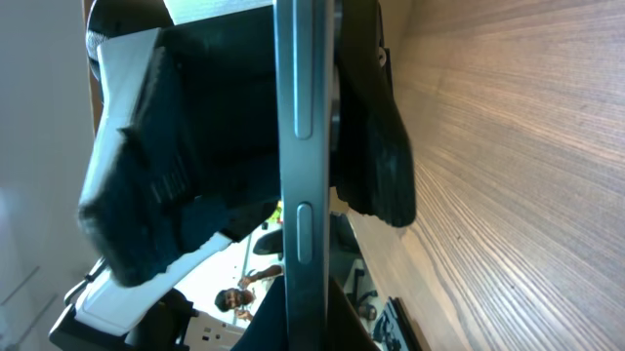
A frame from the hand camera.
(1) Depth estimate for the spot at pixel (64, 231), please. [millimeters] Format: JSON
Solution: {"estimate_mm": 2753}
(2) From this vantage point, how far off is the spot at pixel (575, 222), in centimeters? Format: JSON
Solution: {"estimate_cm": 29.6}
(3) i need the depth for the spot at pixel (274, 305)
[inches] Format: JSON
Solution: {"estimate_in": 2.8}
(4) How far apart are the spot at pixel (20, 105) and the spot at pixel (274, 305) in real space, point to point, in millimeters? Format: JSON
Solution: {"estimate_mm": 3324}
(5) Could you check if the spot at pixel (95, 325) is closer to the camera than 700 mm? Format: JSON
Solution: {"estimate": true}
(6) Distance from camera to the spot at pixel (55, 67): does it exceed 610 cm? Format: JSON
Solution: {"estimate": false}
